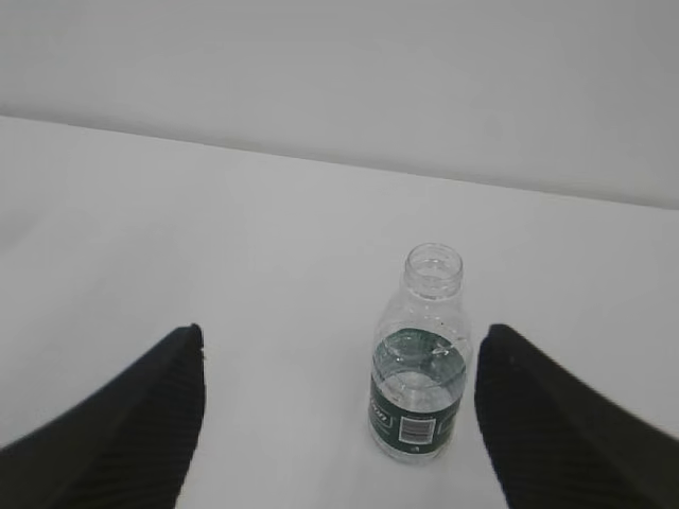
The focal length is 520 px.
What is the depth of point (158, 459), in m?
0.09
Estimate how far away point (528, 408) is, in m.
0.09
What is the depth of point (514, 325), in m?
0.45
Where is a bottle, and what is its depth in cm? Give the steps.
Pixel: (420, 347)
Opposite edges: (373, 343), (469, 362)
Apparent size = sqrt((469 - 373)**2 + (362 - 343)**2) = 98 px
Actual size ~ 5.6 cm
Distance = focal length * actual size / apparent size = 520 * 5.6 / 98 = 29.7 cm
